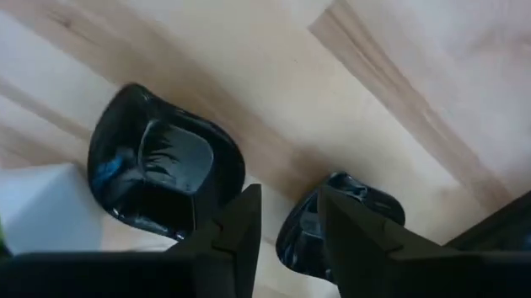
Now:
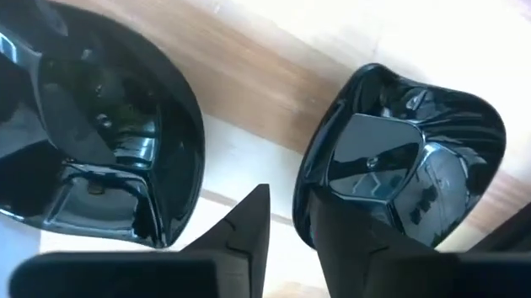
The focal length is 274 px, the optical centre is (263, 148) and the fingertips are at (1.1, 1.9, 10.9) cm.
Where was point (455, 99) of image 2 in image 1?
[381, 195]
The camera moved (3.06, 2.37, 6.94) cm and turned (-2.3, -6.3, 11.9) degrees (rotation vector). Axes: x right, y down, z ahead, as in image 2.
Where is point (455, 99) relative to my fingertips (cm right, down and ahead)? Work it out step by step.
In image 1: (381, 195)
Lens distortion: small
Corrected for the turn = (381, 195) rotated by (2.3, 6.3, -11.9) degrees = (424, 156)
Parallax in y = 156 - 99 = 57 px
Pixels from centre = 156 - 148 = 8 px
Depth = (focal length · move down - pixels from centre · move ahead) / parallax = (274 · 2.37 - 8 · 6.94) / 57 = (649.38 - 55.52) / 57 = 593.86 / 57 = 10.4 cm
Right of the camera = (x - centre x) · depth / focal length = (455 - 263) · 10.4 / 274 = 7.3 cm
Down from the camera = (y - centre y) · depth / focal length = (99 - 148) · 10.4 / 274 = -1.9 cm
From the fingertips = (right, down, depth) - fingertips = (7.3, -1.9, 10.4) - (1.1, 1.9, 10.9) = (6.2, -3.8, -0.5) cm
Between the fingers? no
